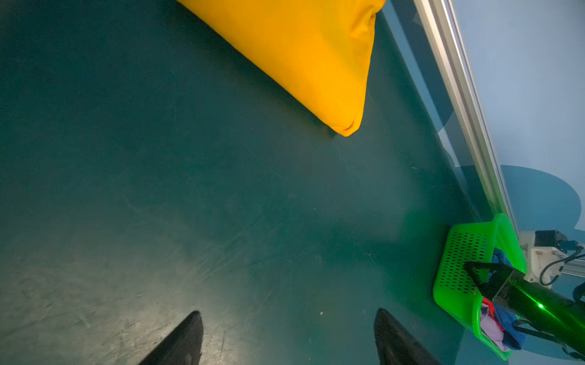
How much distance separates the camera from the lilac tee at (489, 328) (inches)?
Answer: Depth: 17.2 in.
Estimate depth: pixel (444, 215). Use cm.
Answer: 51.5 cm from the camera.
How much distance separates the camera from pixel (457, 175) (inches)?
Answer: Pixel (457, 175) sits about 21.0 in away.
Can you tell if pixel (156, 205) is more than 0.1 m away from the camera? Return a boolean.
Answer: true
